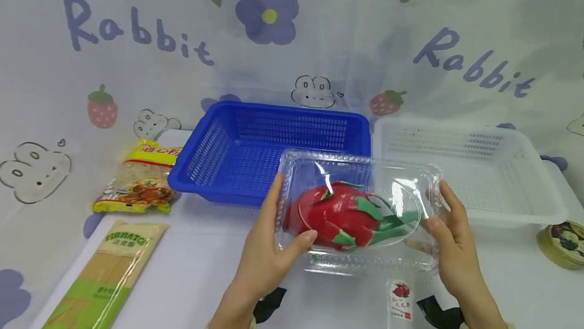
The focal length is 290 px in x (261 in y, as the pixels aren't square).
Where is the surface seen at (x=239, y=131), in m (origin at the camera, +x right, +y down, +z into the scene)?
(-0.120, -0.086, 0.708)

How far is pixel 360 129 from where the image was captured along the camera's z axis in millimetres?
610

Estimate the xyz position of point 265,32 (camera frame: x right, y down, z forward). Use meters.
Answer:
(-0.043, -0.257, 0.531)

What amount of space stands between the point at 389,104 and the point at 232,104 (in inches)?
13.54

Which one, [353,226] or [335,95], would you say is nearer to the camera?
[353,226]

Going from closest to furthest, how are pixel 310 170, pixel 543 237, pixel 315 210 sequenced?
pixel 315 210 < pixel 310 170 < pixel 543 237

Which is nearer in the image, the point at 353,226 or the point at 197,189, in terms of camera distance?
the point at 353,226

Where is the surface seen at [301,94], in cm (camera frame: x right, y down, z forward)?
(2.1, -16.6, 62.7)

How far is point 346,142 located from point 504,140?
36.8cm

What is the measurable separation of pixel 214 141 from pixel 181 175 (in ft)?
0.449

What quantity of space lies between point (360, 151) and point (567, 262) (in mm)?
458

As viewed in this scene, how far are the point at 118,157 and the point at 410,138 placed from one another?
62.7cm

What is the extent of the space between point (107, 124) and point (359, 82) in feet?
1.589

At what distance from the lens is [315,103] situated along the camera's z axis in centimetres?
63.9

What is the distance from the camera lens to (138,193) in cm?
58.4

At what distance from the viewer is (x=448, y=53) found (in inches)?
19.20

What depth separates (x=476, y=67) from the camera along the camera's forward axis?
497 millimetres

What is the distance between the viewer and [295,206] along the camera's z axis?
360mm

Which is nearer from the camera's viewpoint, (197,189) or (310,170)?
(310,170)

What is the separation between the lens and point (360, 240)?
0.352 meters

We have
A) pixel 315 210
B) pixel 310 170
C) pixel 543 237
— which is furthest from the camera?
pixel 543 237

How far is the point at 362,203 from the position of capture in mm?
341

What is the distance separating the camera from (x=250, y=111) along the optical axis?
68.2cm
